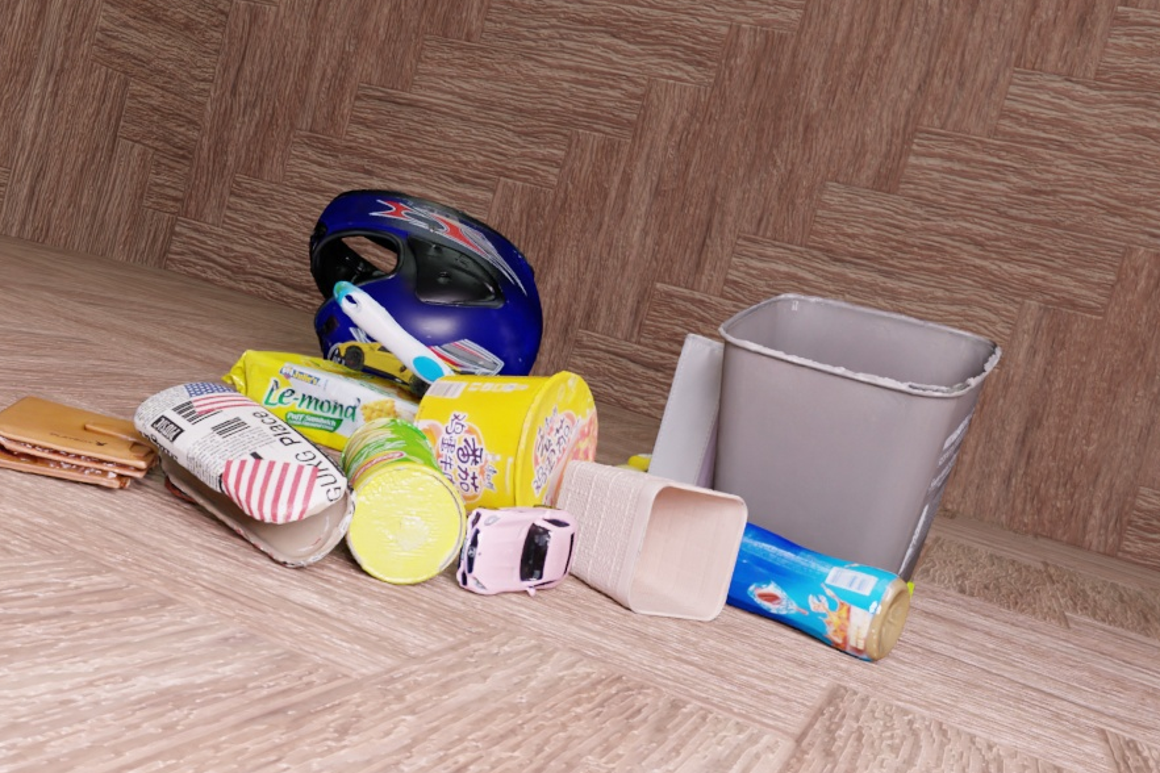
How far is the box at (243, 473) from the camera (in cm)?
69.7
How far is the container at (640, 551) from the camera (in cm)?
85.8
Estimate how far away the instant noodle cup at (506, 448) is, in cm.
96.4
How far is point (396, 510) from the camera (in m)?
0.76
